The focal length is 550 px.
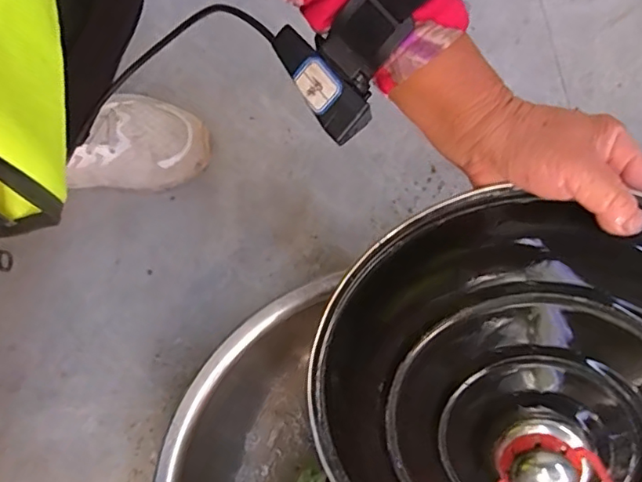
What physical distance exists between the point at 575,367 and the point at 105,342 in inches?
17.34

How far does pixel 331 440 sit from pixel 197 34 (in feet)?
1.455

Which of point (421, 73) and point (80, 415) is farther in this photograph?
point (80, 415)

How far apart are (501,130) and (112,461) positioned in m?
0.468

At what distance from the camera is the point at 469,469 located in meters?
0.344

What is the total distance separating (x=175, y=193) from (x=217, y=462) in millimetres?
277

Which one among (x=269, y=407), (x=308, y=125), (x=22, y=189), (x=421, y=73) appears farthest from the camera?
(x=308, y=125)

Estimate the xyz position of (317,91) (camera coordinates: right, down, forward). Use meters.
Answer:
(-0.001, -0.087, 0.330)

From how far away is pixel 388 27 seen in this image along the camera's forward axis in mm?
296

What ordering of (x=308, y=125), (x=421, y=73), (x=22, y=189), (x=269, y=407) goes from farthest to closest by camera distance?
(x=308, y=125) → (x=269, y=407) → (x=421, y=73) → (x=22, y=189)

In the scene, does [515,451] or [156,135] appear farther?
[156,135]

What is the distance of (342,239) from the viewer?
57.2 centimetres

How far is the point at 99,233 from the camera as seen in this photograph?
0.578 metres

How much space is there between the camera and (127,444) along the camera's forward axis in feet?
1.763

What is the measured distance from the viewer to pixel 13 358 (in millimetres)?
555

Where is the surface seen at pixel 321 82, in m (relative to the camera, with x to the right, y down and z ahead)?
(0.001, -0.091, 0.328)

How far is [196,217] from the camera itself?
58.3 centimetres

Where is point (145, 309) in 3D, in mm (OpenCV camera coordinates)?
(-174, 70, 561)

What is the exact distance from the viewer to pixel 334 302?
1.219 feet

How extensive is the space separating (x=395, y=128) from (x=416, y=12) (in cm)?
29.9

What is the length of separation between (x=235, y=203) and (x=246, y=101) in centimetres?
11.1

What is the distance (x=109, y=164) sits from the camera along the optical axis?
1.784ft

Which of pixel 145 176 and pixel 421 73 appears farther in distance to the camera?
pixel 145 176
